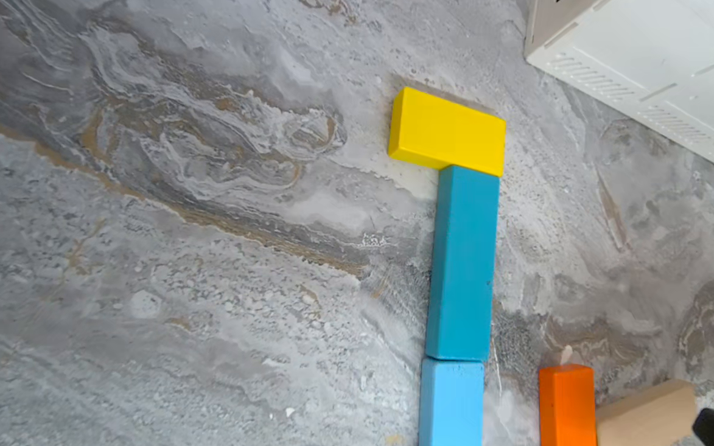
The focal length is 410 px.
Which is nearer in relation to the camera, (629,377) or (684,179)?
(629,377)

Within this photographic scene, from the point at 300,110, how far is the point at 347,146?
0.084 ft

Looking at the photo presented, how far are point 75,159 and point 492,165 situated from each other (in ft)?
0.58

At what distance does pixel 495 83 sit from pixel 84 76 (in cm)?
19.0

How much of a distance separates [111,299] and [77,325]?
0.042ft

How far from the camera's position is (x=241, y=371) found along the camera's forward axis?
0.583 feet

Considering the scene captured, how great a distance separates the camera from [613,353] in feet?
0.76

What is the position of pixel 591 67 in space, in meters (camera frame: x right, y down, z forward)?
(0.139, -0.087, 0.226)

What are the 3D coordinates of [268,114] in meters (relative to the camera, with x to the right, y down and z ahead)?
(-0.037, -0.045, 0.194)

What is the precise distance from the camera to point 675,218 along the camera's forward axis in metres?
0.26

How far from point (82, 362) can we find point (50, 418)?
0.02m

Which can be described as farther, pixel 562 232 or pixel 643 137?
pixel 643 137

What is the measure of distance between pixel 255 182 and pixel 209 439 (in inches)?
3.92

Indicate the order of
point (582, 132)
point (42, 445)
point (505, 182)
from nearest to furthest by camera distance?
point (42, 445), point (505, 182), point (582, 132)

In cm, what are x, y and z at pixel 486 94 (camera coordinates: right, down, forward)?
(7.4, -6.9, 22.8)

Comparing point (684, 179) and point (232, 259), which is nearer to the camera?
point (232, 259)

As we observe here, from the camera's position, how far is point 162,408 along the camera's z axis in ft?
0.56

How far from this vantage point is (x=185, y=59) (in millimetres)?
188

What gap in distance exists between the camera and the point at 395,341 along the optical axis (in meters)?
0.20

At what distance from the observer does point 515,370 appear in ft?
0.69

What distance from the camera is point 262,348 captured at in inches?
7.12

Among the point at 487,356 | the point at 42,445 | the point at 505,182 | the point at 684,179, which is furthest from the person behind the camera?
the point at 684,179

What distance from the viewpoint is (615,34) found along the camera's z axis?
0.20 metres
